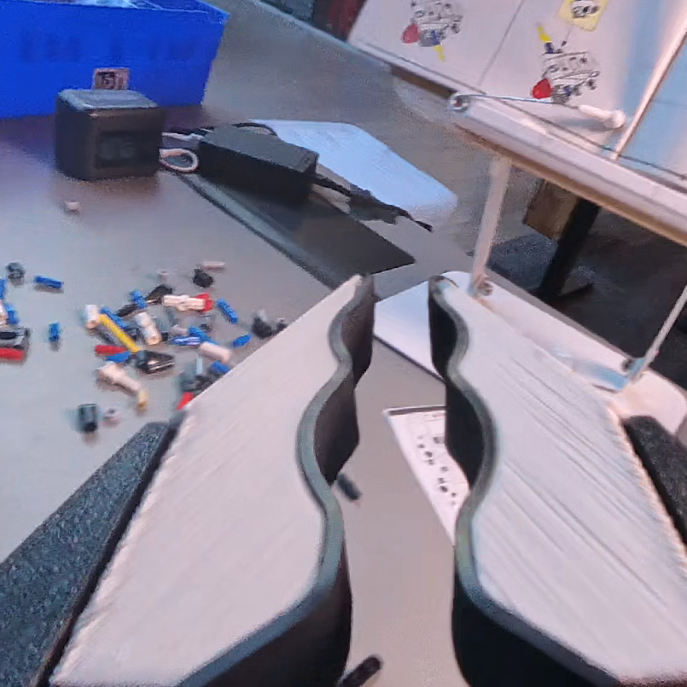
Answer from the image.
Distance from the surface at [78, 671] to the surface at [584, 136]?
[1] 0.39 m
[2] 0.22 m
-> [1] 0.39 m
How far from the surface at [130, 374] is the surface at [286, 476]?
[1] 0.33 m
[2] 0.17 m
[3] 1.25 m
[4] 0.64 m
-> [1] 0.33 m
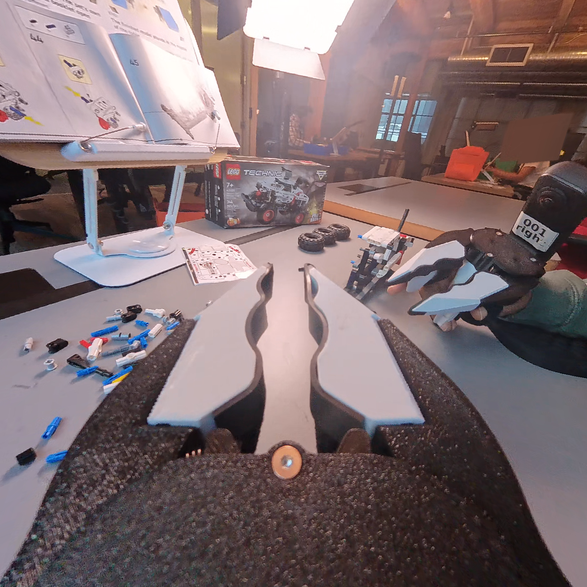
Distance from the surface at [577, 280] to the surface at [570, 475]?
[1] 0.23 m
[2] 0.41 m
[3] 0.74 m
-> [1] 0.23 m
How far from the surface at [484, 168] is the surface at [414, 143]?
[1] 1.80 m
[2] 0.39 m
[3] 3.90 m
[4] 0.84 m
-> [4] 0.84 m
